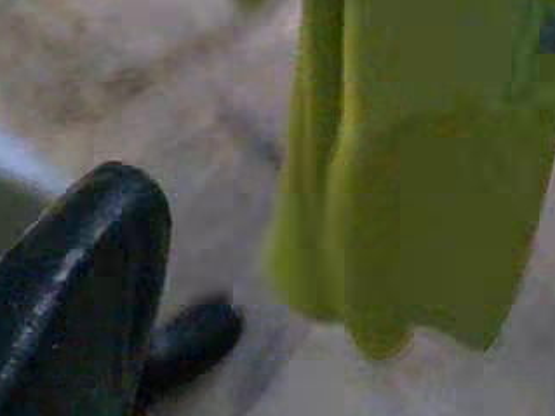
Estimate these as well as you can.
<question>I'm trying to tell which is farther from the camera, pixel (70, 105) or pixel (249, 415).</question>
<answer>Pixel (70, 105)</answer>
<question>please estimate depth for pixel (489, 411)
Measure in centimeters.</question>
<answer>67.0cm</answer>
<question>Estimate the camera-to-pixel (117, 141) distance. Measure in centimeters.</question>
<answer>87.9cm</answer>
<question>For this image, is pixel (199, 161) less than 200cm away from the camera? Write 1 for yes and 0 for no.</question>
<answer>1</answer>
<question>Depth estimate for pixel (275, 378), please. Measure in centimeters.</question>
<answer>72.7cm</answer>
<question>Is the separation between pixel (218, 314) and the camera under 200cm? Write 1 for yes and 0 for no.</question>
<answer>1</answer>
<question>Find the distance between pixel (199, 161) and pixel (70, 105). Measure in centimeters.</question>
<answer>19.4cm</answer>
